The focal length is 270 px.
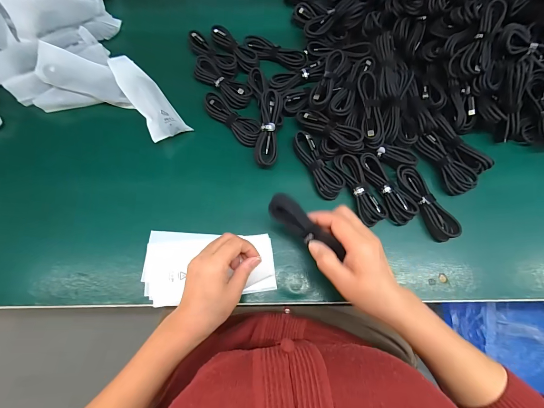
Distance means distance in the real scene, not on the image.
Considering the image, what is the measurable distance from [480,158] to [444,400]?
1.060 feet

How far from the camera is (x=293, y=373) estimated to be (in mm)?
209

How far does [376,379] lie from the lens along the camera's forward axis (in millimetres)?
203

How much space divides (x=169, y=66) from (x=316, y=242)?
1.235ft

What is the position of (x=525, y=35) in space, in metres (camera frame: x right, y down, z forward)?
(0.349, -0.232, 0.375)

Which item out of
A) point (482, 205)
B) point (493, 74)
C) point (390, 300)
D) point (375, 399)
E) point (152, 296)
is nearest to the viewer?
point (375, 399)

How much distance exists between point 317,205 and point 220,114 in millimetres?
209

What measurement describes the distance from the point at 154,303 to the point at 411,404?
29.7 centimetres

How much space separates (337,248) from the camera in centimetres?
30.0

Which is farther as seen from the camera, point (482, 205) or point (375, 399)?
point (482, 205)

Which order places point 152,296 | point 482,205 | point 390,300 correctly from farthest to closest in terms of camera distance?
point 482,205 → point 152,296 → point 390,300

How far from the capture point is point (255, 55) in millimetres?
450

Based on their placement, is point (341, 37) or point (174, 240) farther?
point (341, 37)

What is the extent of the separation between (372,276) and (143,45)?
20.05 inches

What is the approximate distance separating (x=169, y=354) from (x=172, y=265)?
0.116 metres

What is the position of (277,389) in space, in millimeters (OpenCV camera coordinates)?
(4, 135, 197)

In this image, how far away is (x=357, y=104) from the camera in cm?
40.7

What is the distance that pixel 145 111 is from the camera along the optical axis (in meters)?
0.403

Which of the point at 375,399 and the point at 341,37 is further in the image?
the point at 341,37

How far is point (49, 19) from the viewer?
42.6cm

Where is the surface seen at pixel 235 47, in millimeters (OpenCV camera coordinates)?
(-61, -259, 450)

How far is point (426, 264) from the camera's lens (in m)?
0.370

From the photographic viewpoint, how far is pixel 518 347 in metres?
1.029
